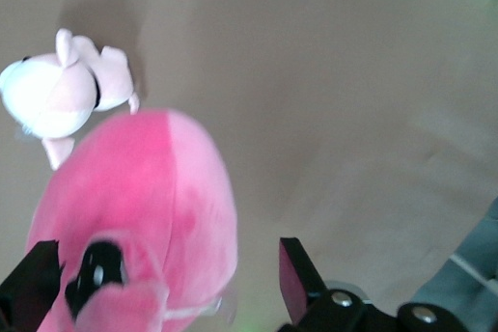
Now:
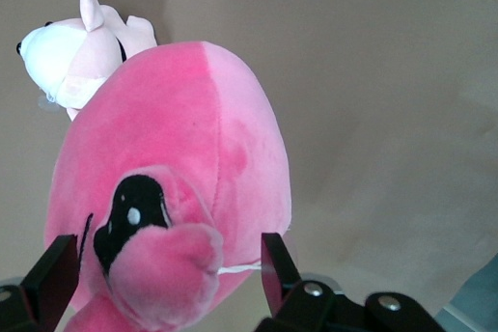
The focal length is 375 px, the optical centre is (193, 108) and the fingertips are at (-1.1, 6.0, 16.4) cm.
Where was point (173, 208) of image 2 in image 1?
[130, 268]
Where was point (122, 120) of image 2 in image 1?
[95, 183]
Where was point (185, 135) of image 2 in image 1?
[146, 201]
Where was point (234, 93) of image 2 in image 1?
[189, 162]
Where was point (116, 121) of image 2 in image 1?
[90, 183]
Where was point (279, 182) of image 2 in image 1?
[224, 239]
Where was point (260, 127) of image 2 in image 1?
[210, 192]
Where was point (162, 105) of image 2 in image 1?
[130, 173]
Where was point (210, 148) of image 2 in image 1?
[166, 213]
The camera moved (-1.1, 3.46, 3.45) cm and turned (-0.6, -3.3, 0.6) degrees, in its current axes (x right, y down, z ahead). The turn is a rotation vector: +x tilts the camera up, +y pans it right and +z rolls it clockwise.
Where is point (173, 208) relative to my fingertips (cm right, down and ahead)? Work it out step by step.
Same point in image 1: (130, 268)
Lens distortion: small
Without the rotation = (130, 268) rotated by (0.6, 3.3, -0.6) degrees = (154, 263)
Disparity in y = 263 - 208 = 55 px
Pixels from centre = 263 - 108 = 155 px
Depth = (focal length * move down - pixels from centre * move ahead) / disparity = (375 * 3.46 - 155 * 3.45) / 55 = (1297.5 - 534.75) / 55 = 762.75 / 55 = 13.9 cm
Right of the camera = (x - centre x) * depth / focal length = (173 - 193) * 13.9 / 375 = -0.7 cm
Down from the camera = (y - centre y) * depth / focal length = (208 - 108) * 13.9 / 375 = 3.7 cm
Offset = (right, down, depth) - fingertips = (-0.7, 3.7, 13.9) - (-1.1, 6.0, 16.4) = (0.4, -2.3, -2.5) cm
Between the fingers? no
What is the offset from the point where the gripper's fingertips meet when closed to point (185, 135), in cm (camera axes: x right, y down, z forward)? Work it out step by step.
Same point in image 1: (146, 201)
Lens distortion: small
Without the rotation = (146, 201) rotated by (0.6, 3.3, -0.6) degrees = (169, 197)
Disparity in y = 197 - 135 = 62 px
Pixels from centre = 197 - 108 = 89 px
Depth = (focal length * move down - pixels from centre * move ahead) / disparity = (375 * 3.46 - 89 * 3.45) / 62 = (1297.5 - 307.05) / 62 = 990.45 / 62 = 16.0 cm
Right of the camera = (x - centre x) * depth / focal length = (185 - 193) * 16.0 / 375 = -0.3 cm
Down from the camera = (y - centre y) * depth / focal length = (135 - 108) * 16.0 / 375 = 1.2 cm
Offset = (right, down, depth) - fingertips = (-0.3, 1.2, 16.0) - (-1.1, 6.0, 16.4) = (0.8, -4.8, -0.4) cm
Between the fingers? no
